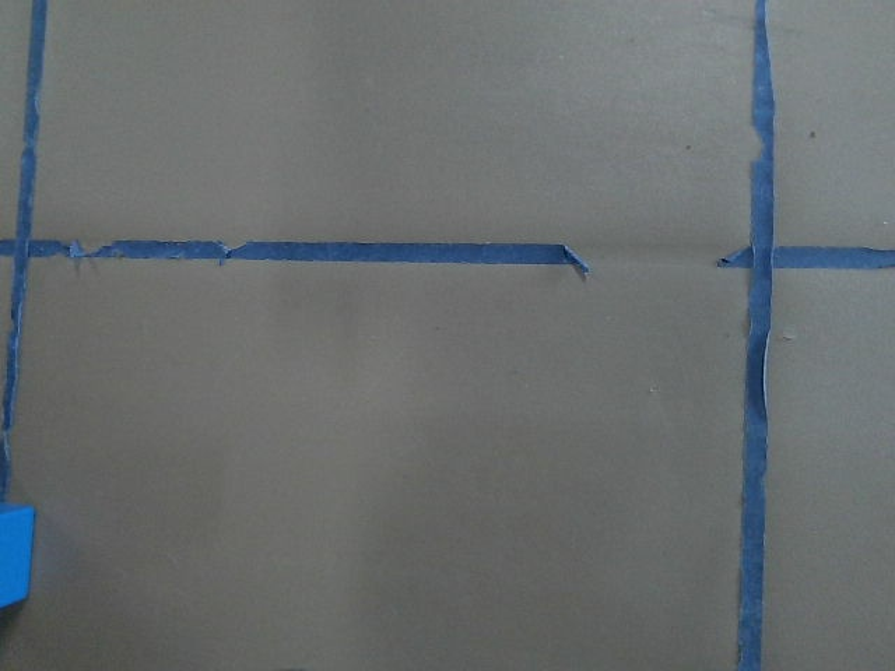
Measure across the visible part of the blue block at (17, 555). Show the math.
Actual span ≈ 5.1 cm
Endpoints: (17, 505), (17, 600)
Apparent span = 600 - 505 = 95 px
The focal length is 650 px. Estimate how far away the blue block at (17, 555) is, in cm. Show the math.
Distance from the camera = focal length · actual span / apparent span = 650 · 5.1 / 95 = 34.9 cm
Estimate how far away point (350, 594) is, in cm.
32.3
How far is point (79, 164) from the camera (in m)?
0.365
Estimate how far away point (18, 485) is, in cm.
36.0
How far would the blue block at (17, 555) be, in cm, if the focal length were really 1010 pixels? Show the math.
Distance from the camera = focal length · actual span / apparent span = 1010 · 5.1 / 95 = 54.2 cm
